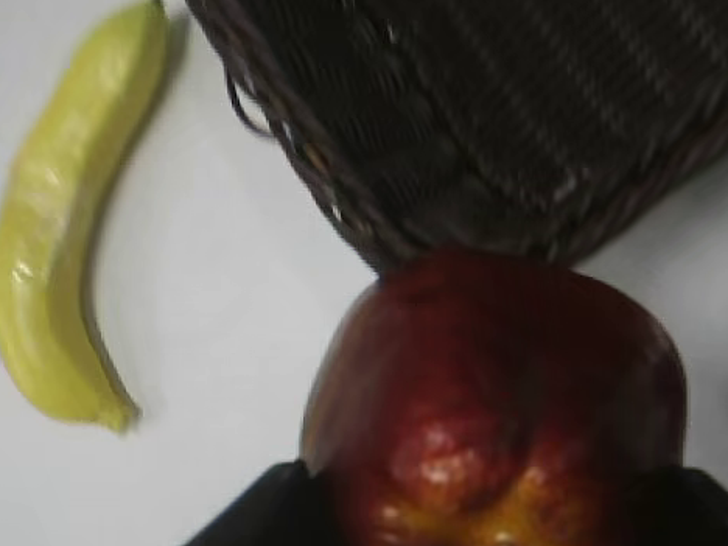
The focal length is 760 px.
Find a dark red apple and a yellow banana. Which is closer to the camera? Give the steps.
Dark red apple: at (492, 459), depth ~ 10.5 cm
Yellow banana: at (64, 249), depth ~ 34.3 cm
Compare the depths: 10.5 < 34.3
Closer to the camera: dark red apple
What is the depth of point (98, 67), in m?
0.332
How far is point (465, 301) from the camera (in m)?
0.119
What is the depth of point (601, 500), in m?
0.108
